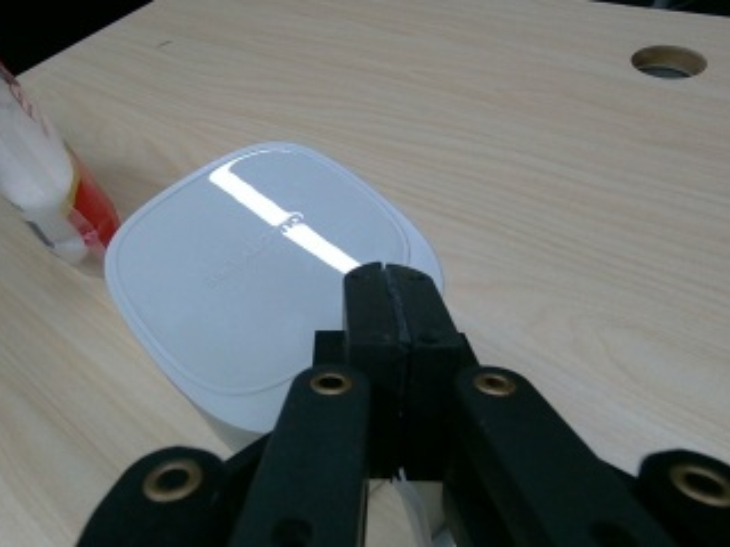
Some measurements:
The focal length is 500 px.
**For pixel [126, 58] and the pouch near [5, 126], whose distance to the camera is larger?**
pixel [126, 58]

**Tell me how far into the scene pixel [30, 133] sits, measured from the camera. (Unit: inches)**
9.1

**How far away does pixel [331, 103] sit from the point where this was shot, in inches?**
15.4

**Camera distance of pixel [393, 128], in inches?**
14.2

